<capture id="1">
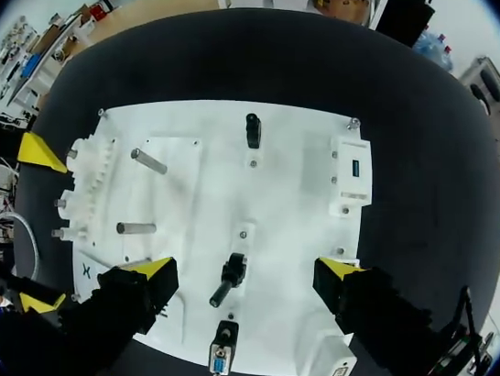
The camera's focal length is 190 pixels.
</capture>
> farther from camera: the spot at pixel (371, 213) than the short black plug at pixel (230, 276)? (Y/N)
Y.
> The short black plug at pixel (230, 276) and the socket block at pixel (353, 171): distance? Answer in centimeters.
10.5
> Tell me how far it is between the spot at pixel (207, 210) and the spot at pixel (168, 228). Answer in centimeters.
3.6
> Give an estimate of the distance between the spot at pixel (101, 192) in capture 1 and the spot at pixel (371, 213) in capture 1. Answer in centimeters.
25.1
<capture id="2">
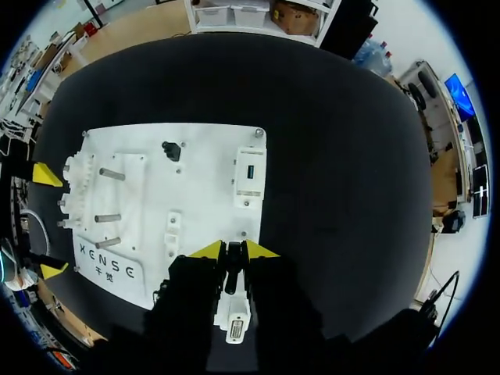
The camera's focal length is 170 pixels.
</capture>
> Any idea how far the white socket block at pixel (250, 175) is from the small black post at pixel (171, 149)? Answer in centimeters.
7.6
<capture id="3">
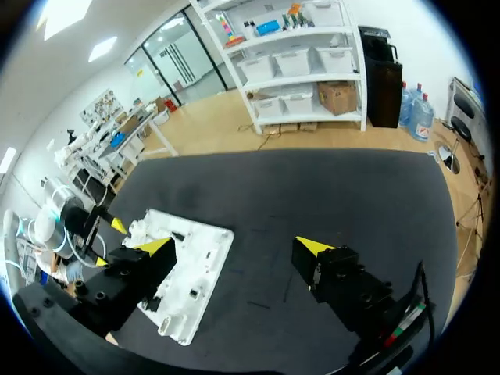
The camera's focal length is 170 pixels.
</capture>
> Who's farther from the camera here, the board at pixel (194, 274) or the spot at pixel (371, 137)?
spot at pixel (371, 137)
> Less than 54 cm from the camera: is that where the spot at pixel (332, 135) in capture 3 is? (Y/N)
N.
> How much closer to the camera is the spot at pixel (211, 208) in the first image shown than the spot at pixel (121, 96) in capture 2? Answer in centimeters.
4.7
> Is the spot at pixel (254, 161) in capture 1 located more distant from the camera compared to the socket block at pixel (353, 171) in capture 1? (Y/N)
Y.
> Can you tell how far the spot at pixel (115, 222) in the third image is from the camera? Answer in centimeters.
28.2
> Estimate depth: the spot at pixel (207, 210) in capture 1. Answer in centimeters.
14.3
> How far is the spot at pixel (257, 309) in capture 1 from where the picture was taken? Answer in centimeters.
12.5
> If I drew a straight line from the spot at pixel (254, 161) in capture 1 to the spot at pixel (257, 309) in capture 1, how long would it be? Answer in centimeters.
11.4
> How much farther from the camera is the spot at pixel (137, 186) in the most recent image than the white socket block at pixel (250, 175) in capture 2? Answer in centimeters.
42.4
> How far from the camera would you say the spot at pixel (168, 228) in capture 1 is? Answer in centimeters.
14.3
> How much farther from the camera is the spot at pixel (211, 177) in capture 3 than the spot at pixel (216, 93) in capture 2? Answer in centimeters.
23.1
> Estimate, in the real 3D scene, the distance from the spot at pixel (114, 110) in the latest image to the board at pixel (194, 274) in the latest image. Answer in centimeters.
413.5
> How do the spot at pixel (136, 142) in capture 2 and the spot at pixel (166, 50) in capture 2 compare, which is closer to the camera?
spot at pixel (136, 142) in capture 2
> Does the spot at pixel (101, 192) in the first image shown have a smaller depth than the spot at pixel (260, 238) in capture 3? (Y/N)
Y.
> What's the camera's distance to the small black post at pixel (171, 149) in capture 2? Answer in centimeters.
13.6
